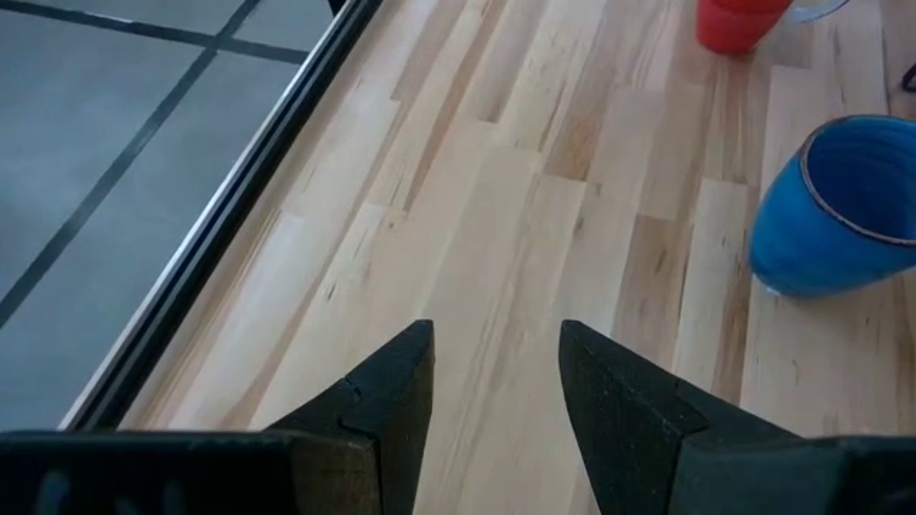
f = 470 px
Laterally, the red mug seen at (x=726, y=27) lies away from the gripper tips by 223 mm to the right.
The blue mug seen at (x=835, y=223) lies to the gripper's right.
From the hand camera's perspective, the red mug seen at (x=726, y=27) is offset from the gripper centerline by 111 mm up.
Counting only the direction the gripper points, the red mug seen at (x=726, y=27) is ahead of the jaw tips by 356 mm.
The distance between the camera and the blue mug seen at (x=835, y=223) comes out to 242 mm.
